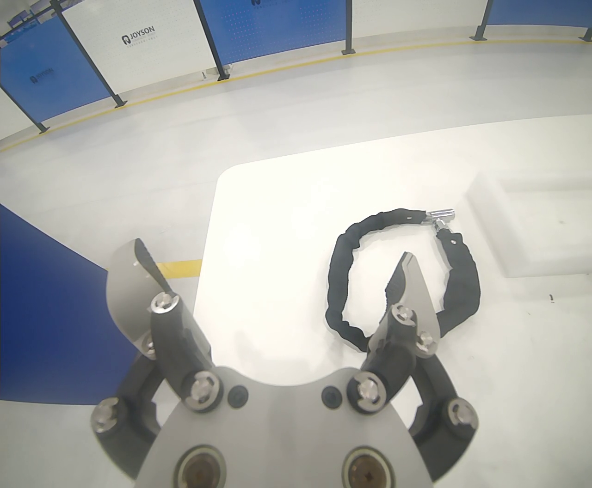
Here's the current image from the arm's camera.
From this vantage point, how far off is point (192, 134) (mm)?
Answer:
Around 1903 mm.
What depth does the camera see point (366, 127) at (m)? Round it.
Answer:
Around 1.57 m.
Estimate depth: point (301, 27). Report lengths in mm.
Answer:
Around 2191 mm.
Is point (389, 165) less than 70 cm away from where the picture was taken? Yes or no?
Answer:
Yes.
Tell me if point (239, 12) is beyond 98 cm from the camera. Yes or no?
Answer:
Yes.
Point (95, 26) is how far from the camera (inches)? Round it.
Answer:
Around 75 in.
